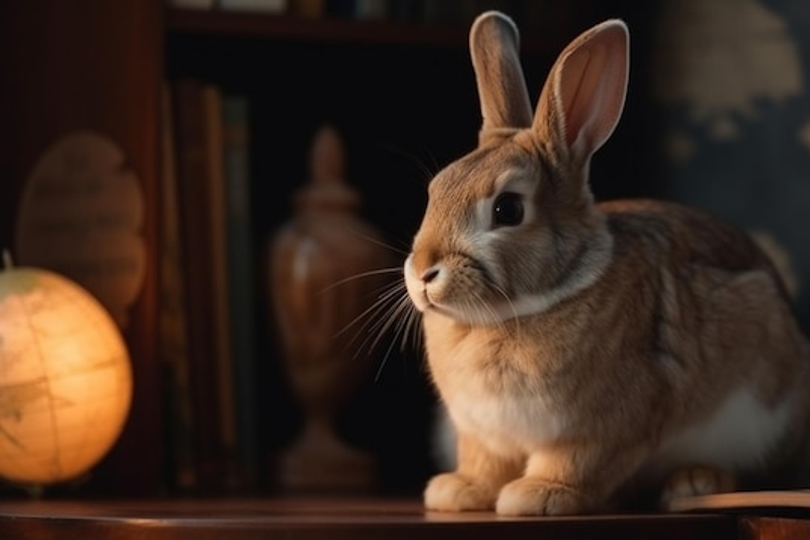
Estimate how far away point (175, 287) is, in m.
1.803
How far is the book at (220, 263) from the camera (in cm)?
183.0
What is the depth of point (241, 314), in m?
1.850
